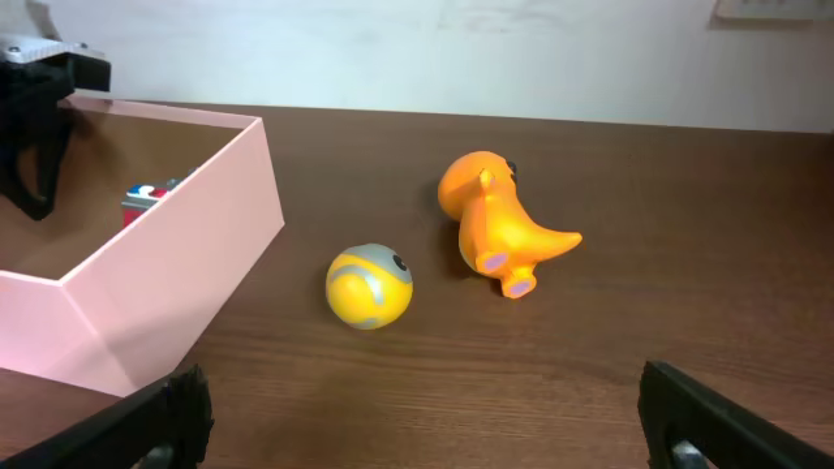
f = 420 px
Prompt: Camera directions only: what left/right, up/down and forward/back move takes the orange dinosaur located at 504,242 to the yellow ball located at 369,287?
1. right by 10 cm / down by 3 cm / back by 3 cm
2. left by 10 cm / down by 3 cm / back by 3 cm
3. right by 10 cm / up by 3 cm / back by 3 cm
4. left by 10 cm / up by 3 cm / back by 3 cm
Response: 2. left by 10 cm / down by 3 cm / back by 3 cm

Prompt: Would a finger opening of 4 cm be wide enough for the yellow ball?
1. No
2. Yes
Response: 1. No

